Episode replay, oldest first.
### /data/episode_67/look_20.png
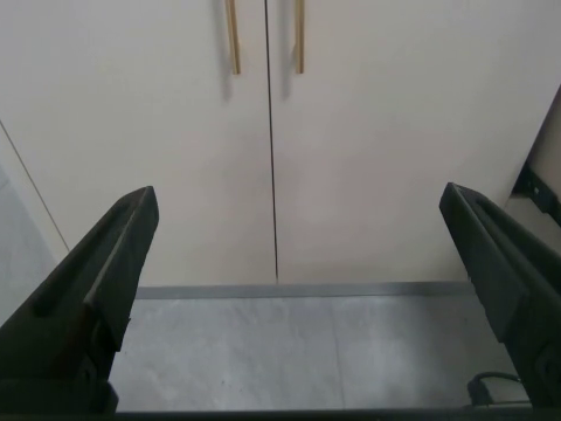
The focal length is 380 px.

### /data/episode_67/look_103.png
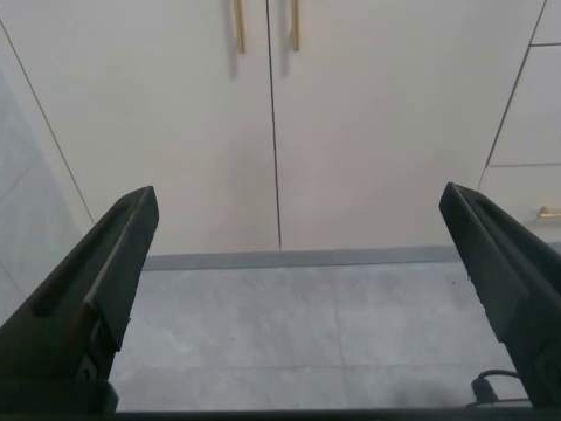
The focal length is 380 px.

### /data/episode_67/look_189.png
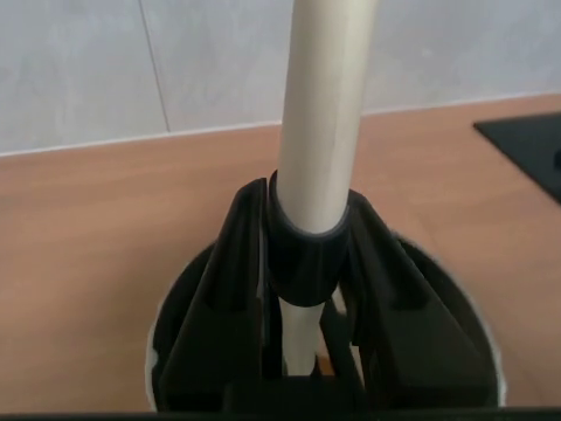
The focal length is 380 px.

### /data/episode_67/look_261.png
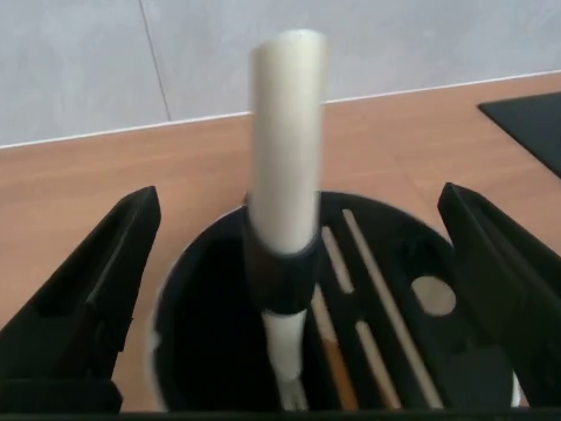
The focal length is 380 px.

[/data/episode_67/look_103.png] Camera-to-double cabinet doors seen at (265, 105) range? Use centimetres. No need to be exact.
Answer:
66
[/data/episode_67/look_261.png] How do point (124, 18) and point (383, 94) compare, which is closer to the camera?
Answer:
point (124, 18)
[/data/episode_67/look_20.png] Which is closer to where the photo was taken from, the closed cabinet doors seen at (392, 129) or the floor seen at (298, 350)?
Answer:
closed cabinet doors
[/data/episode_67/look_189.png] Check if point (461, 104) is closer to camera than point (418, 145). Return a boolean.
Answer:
False
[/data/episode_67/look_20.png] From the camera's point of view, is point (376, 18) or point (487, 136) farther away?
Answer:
point (487, 136)
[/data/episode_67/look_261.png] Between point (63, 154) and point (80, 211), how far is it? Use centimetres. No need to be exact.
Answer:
13
